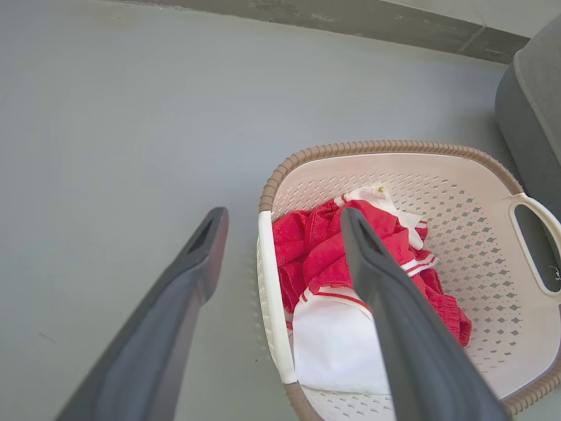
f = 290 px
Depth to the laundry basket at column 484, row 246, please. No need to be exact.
32 centimeters.

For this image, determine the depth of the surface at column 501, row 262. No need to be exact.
30 centimeters.

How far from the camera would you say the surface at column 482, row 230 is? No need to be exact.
32 centimeters.

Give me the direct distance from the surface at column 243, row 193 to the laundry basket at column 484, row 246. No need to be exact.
28 centimeters.

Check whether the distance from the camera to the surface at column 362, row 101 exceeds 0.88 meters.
No.

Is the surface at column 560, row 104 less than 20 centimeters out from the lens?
No.

